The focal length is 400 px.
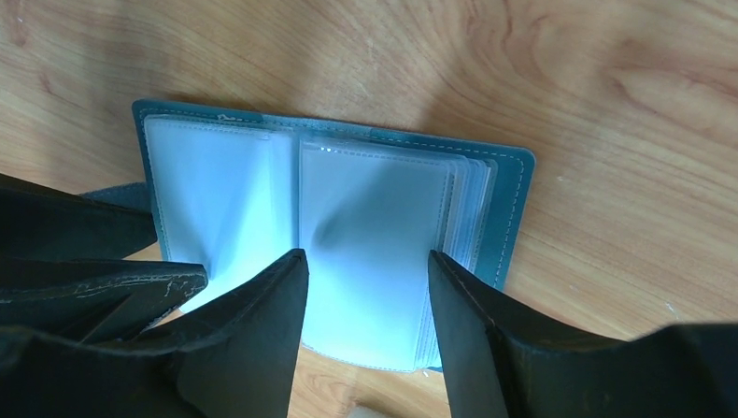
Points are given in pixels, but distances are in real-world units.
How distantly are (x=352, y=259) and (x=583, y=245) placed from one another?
0.085 m

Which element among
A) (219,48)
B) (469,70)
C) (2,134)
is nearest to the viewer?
(469,70)

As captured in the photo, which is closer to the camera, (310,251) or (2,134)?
(310,251)

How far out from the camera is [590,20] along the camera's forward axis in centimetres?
11.7

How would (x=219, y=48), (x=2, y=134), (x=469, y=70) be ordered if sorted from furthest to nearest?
(x=2, y=134) → (x=219, y=48) → (x=469, y=70)

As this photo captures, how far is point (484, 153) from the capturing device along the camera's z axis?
0.455 feet

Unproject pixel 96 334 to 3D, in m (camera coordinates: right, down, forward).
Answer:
(-0.097, 0.045, 0.143)

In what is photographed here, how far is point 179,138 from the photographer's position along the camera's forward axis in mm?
154

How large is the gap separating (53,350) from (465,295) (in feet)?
0.269

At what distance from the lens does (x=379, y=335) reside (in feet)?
0.551

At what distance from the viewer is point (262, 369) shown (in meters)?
0.090

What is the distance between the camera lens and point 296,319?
0.127 meters

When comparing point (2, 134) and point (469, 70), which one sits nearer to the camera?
point (469, 70)

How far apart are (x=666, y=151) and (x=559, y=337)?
0.092 meters

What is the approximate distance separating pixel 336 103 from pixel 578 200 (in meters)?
0.093

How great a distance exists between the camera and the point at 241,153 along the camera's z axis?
0.503 feet

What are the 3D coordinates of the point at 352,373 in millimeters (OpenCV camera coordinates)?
(-8, 84, 204)

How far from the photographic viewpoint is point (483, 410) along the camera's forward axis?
0.083m

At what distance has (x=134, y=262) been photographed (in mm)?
148

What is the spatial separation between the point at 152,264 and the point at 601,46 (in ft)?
0.563

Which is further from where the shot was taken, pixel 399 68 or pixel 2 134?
pixel 2 134

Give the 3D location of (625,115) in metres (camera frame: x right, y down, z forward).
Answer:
(0.080, -0.029, 0.124)

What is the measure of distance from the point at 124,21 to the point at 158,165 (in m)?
0.059
